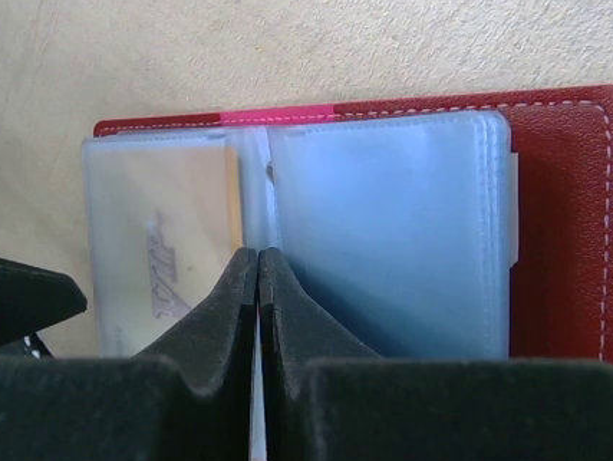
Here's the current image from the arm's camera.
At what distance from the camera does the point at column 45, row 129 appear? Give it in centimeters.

22.3 cm, roughly.

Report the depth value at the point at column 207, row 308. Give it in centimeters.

Somewhere near 10.1 cm.

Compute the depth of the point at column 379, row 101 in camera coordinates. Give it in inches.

4.7 in, roughly.

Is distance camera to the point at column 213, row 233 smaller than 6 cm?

no

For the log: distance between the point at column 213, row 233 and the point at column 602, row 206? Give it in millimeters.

Roughly 94 mm.

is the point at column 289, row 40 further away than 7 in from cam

no

